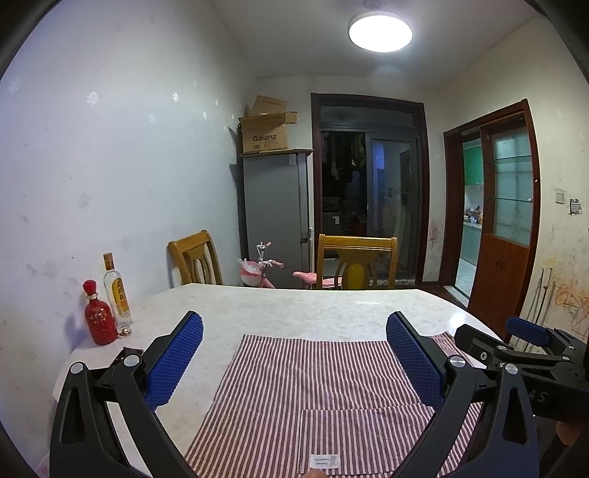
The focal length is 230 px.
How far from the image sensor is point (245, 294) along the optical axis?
0.899m

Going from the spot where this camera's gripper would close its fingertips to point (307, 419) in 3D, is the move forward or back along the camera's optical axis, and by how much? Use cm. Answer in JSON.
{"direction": "forward", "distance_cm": 19.7}

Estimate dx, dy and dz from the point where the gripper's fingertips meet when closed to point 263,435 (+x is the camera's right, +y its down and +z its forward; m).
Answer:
(-0.052, 0.289, 0.160)

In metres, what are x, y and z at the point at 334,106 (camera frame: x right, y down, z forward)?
(0.530, -1.846, 2.497)

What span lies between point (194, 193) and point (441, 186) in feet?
9.406

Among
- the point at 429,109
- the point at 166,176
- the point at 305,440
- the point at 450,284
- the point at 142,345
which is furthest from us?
the point at 450,284

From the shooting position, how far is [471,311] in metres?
1.849

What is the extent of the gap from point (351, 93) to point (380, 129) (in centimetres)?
60.1

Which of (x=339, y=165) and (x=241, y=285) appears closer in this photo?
(x=241, y=285)

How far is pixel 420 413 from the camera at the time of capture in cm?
29.7

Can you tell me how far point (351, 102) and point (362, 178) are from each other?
101.8 centimetres

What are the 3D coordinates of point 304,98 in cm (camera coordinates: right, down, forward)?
(13.3, -187.5, 238.2)

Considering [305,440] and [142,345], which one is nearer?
[305,440]

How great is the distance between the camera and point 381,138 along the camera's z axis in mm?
2511

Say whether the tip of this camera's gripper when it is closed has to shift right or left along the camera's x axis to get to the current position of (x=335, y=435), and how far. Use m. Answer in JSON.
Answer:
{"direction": "right", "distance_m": 0.072}

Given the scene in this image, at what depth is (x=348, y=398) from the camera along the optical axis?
0.375 meters

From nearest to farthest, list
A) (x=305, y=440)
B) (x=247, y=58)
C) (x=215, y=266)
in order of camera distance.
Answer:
(x=305, y=440) < (x=215, y=266) < (x=247, y=58)

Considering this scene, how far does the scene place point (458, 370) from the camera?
6.2cm

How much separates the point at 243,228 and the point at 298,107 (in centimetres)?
166.2

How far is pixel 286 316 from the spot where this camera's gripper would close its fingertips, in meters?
0.626

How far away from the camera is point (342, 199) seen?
9.185 ft

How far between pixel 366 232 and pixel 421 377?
9.460 ft

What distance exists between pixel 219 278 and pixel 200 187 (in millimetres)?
620

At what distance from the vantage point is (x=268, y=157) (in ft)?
6.269

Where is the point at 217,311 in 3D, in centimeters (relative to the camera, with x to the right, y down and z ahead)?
(-26.7, 22.2, 75.0)

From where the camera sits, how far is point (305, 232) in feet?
6.841

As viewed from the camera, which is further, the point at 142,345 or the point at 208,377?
the point at 142,345
